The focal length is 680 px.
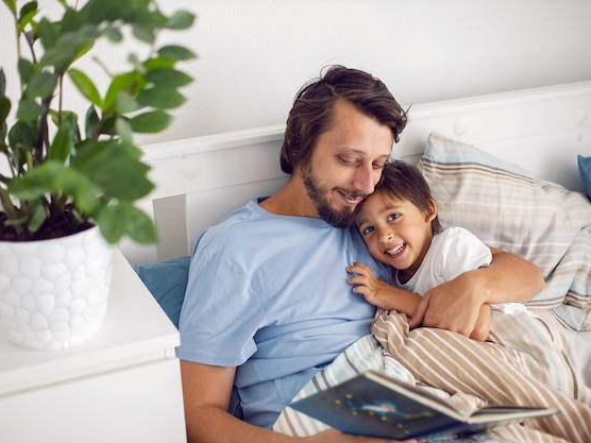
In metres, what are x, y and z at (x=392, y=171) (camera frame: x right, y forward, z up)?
(0.23, 1.61, 0.12)

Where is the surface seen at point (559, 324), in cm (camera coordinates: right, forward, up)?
(64, 166, -25)

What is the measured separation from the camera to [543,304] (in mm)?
1693

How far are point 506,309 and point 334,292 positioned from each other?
0.40 m

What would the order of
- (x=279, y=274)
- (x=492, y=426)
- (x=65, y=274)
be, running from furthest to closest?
(x=279, y=274), (x=492, y=426), (x=65, y=274)

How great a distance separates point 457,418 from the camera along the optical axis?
3.06 ft

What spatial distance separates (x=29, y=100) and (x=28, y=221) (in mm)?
180

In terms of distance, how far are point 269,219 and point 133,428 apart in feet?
1.80

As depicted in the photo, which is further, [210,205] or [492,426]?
[210,205]

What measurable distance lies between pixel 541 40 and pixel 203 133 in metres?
1.12

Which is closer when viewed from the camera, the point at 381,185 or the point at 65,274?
the point at 65,274

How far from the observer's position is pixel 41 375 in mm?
992

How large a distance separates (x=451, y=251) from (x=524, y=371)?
0.31 meters

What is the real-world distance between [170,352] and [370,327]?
0.53 m

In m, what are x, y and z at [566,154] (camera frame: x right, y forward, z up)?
(0.83, 2.11, 0.21)

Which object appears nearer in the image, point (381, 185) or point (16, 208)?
point (16, 208)

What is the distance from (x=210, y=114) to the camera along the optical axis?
5.43ft

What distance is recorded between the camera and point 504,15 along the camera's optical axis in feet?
6.57

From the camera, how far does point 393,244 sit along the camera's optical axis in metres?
1.52

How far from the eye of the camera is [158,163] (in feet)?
5.04

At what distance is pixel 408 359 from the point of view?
4.44ft

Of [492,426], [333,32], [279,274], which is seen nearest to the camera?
[492,426]

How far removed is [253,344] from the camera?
135 centimetres
